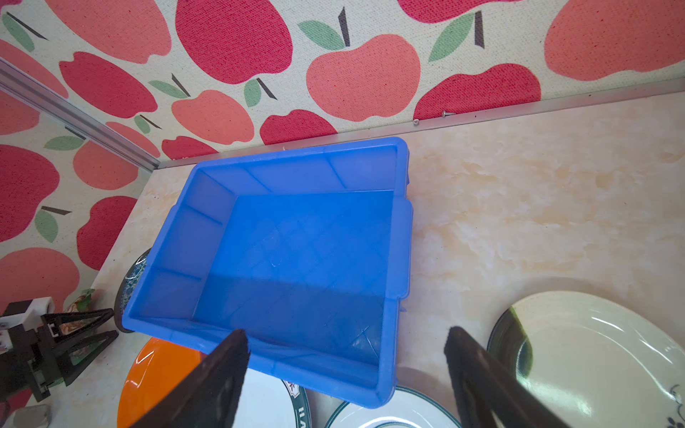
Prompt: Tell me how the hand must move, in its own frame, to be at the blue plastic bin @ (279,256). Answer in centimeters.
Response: 10.0 cm to the left, 14.8 cm down, 23.9 cm forward

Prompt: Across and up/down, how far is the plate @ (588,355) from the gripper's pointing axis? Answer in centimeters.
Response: 22.0 cm to the right, 12.3 cm down

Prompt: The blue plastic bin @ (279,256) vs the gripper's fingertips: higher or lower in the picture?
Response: higher

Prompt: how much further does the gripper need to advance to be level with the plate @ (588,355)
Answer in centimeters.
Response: 7.1 cm

